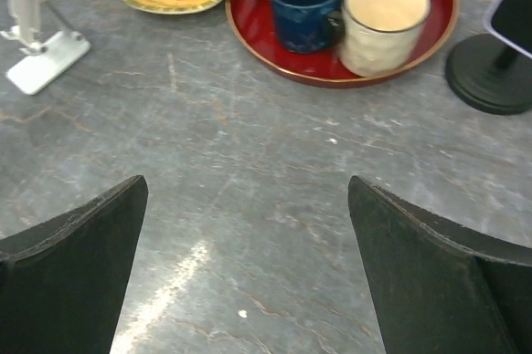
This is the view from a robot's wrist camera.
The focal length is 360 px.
Turn this photo upside down. Is the gripper then to the right or left of the phone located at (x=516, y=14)? Format: JSON
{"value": "right"}

Which half of the photo could be discarded by mistake without losing the phone, right or left? Format: JSON
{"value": "left"}

